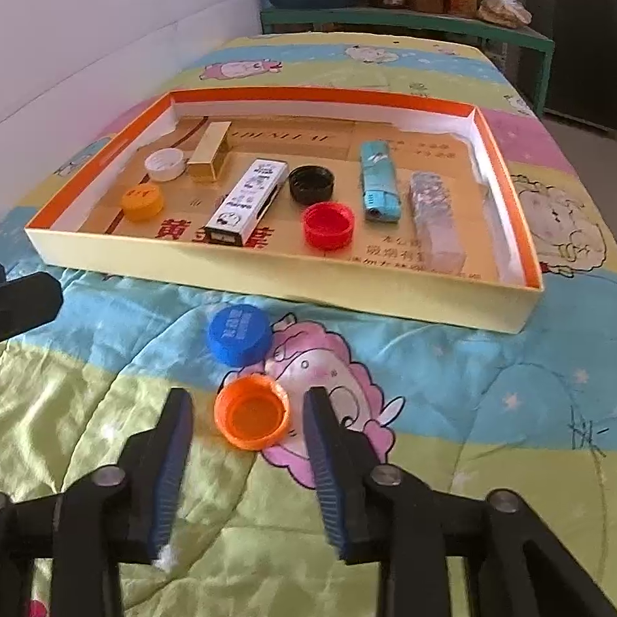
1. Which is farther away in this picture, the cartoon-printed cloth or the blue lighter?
The blue lighter.
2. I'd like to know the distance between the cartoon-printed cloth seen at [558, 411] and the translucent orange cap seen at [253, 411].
14.5 centimeters.
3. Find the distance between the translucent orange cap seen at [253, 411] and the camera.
16.5 centimeters.
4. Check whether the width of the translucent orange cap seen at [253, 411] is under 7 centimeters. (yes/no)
Yes.
